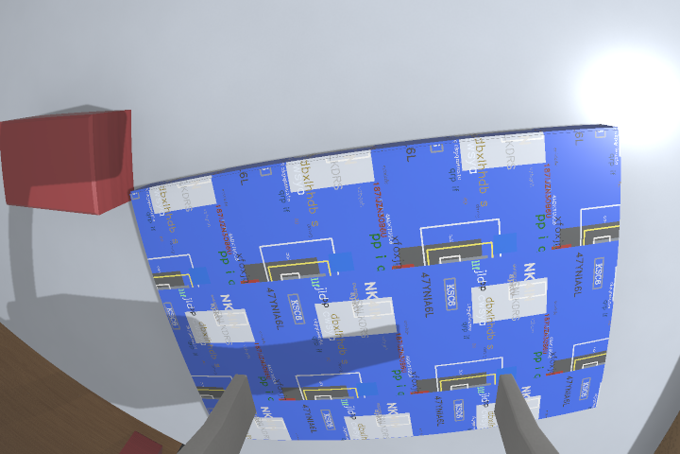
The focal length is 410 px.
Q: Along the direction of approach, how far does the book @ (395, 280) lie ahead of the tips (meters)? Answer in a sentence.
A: The gripper's remaining advance to be level with the book @ (395, 280) is 0.051 m.
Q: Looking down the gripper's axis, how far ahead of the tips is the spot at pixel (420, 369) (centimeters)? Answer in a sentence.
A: In the gripper's forward direction, the gap from the tips to the spot at pixel (420, 369) measures 5.1 cm.
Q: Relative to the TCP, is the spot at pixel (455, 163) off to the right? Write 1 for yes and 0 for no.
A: 1
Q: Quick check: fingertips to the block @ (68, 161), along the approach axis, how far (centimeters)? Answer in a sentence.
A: Projected onto the approach axis, the distance from the fingertips to the block @ (68, 161) comes to 3.9 cm.
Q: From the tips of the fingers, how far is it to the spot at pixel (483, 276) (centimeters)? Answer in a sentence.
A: From the end effector fingertips to the spot at pixel (483, 276) it is 7.2 cm.
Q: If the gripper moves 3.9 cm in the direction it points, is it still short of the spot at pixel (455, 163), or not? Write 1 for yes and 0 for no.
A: 1
